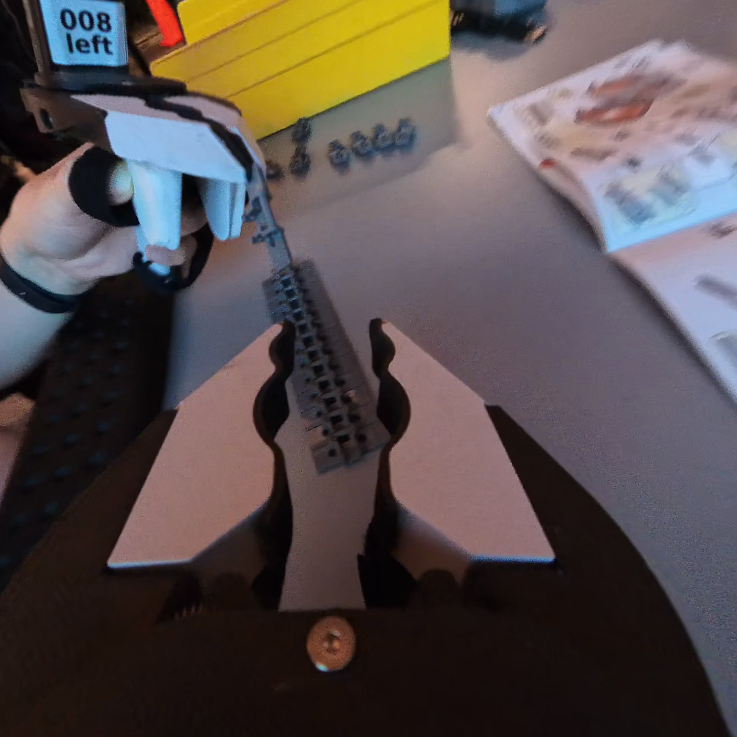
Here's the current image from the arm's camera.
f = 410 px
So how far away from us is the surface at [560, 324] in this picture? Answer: 8.3 inches
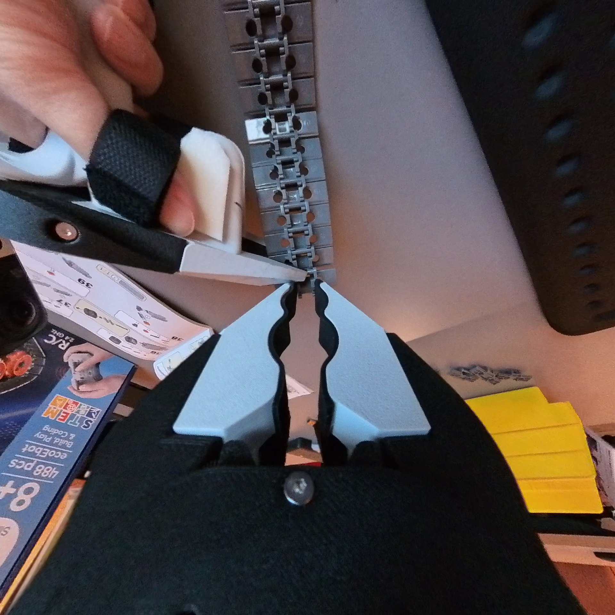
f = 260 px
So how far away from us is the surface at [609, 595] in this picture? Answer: 59.9 inches
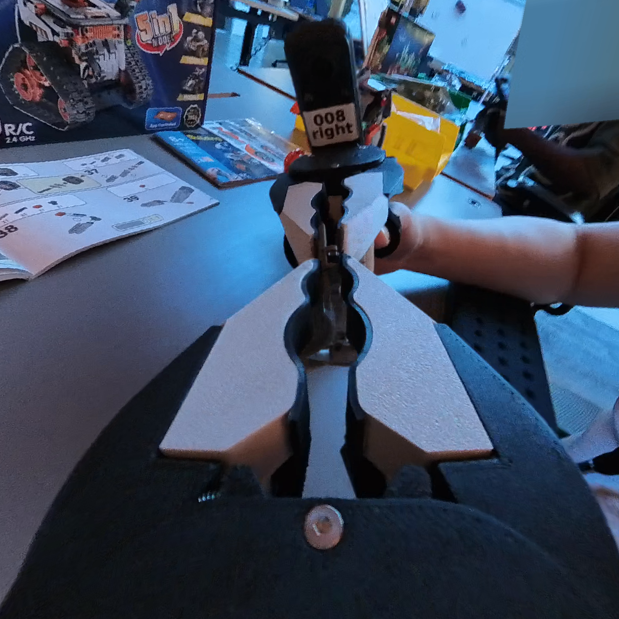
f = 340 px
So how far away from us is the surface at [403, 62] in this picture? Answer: 45.0 inches
